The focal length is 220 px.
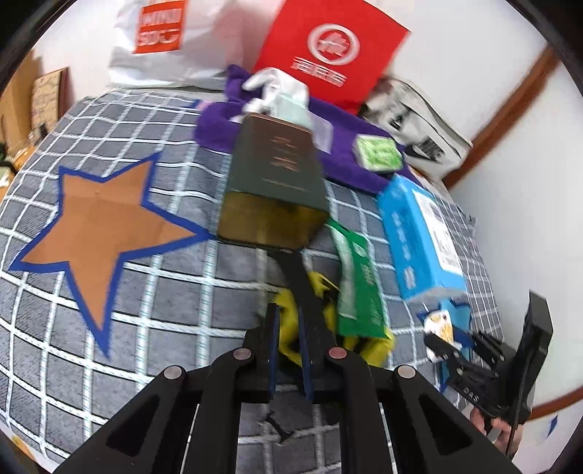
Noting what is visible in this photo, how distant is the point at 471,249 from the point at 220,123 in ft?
1.913

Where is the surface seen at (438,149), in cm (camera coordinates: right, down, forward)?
(37.4, -25.8, 41.8)

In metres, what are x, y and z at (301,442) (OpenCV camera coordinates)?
(0.010, 0.141, 0.123)

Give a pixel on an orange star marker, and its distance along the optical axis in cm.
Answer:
(98, 226), 13.7 cm

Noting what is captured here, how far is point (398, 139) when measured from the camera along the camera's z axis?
0.414 metres

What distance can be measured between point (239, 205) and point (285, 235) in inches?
1.93

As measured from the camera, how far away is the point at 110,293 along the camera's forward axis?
0.400ft

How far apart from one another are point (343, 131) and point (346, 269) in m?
0.317

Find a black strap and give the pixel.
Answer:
[299, 276]

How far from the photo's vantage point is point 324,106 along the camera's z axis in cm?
36.2

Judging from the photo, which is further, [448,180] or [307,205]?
[448,180]

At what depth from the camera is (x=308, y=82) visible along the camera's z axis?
330 mm

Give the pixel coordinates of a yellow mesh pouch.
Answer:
[287,328]

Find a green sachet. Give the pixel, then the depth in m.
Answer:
(355, 276), 0.192 m

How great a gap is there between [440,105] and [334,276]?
2.119 feet

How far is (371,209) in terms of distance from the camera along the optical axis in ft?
0.946

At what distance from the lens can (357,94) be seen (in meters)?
0.348

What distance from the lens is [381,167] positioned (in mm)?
315

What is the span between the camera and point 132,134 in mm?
195

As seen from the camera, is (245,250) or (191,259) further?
(245,250)

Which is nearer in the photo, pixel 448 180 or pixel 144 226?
pixel 144 226
